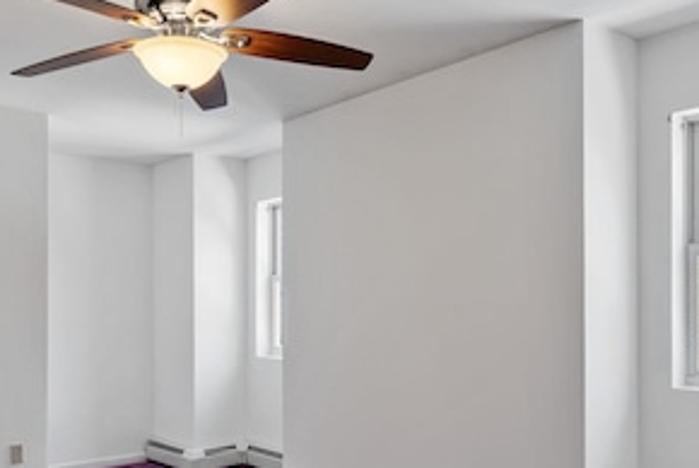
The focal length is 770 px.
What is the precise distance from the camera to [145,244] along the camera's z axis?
6252 mm

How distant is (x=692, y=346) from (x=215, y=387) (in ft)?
11.6

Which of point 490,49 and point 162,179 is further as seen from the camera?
point 162,179

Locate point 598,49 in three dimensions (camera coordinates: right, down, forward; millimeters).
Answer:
(1090, -796, 3507)

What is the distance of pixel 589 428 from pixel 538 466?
317mm

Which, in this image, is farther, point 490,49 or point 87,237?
point 87,237

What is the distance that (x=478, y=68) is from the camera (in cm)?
384

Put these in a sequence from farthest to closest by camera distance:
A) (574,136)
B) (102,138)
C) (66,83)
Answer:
(102,138), (66,83), (574,136)

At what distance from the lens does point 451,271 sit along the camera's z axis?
3.89m

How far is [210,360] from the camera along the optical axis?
19.0 feet

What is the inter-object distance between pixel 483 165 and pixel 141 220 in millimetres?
3402

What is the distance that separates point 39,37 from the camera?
344cm

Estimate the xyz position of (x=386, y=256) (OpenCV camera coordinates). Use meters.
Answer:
(0.20, 0.14, 4.24)

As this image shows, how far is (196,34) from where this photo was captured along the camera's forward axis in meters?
2.53

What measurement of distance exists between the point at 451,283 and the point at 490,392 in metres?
0.58

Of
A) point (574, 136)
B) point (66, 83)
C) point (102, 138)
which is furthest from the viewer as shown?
point (102, 138)

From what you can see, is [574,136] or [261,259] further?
[261,259]

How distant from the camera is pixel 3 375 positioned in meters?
4.41

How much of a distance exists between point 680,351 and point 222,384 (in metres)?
3.49

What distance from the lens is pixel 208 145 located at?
5703 mm

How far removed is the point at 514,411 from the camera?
3559mm

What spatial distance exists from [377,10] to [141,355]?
391 cm

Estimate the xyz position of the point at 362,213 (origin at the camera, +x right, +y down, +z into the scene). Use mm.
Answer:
(70, -106, 4390)
